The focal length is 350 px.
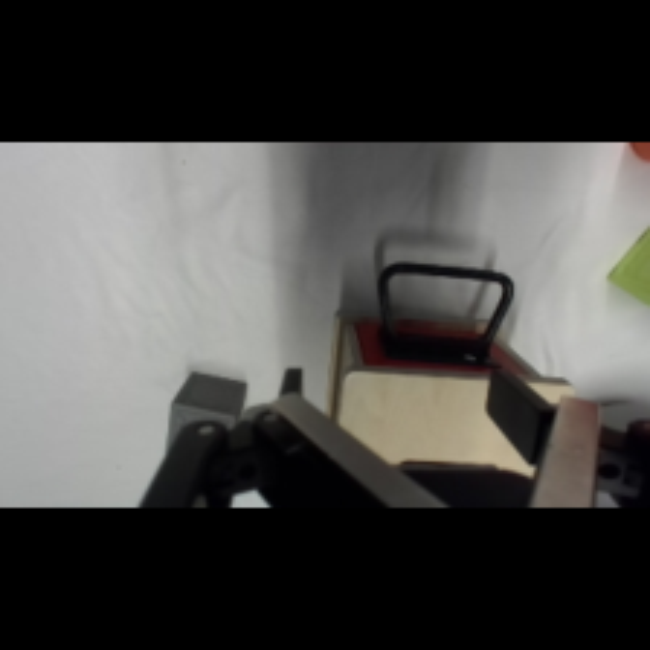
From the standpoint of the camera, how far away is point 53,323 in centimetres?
32.3

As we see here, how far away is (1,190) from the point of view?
279mm

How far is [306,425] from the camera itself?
9.7 cm

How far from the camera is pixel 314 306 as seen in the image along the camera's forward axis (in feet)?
1.052

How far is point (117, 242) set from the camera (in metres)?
0.296

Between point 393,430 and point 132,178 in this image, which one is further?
point 132,178

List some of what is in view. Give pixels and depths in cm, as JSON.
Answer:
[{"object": "grey cube", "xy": [207, 396], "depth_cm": 31.8}, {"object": "handle", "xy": [442, 297], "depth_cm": 32.1}, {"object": "reddish strip", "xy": [372, 346], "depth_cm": 27.3}]

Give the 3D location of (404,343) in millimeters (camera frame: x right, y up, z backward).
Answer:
(59, -11, -266)

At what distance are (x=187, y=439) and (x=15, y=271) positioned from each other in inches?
12.64

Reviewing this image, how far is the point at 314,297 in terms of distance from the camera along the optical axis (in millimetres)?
318

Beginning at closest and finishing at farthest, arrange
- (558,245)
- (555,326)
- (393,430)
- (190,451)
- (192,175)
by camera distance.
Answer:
(190,451), (393,430), (192,175), (558,245), (555,326)

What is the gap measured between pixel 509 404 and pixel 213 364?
0.904 feet

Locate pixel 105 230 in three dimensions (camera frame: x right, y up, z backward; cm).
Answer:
(-18.4, 8.3, -29.2)

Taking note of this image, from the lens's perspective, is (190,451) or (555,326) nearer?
(190,451)

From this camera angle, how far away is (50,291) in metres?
0.312

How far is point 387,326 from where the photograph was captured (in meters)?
0.265

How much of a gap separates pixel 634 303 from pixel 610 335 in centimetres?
3.4
